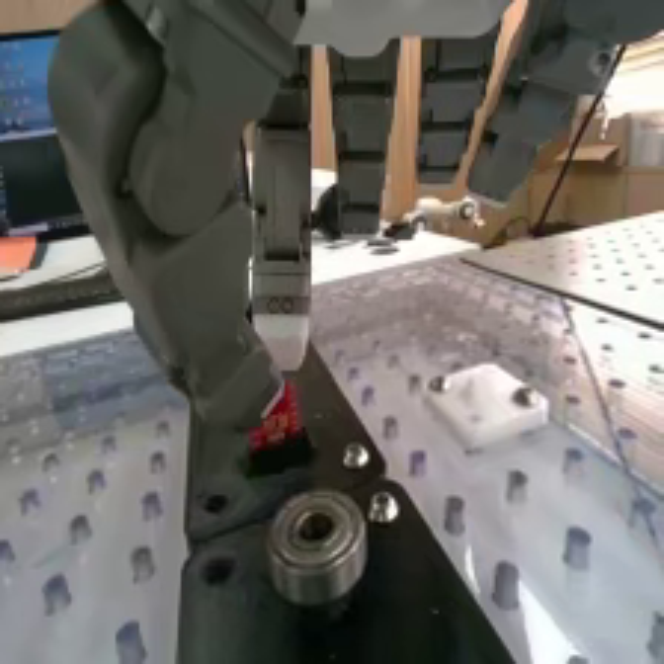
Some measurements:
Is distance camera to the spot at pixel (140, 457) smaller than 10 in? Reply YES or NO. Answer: YES
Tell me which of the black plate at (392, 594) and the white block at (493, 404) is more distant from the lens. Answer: white block
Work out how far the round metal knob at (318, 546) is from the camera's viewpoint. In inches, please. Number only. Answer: 3.6
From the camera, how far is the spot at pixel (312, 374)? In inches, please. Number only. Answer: 8.0
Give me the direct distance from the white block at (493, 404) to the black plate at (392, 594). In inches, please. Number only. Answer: 3.5
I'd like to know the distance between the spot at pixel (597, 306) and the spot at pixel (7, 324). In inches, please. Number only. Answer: 33.1
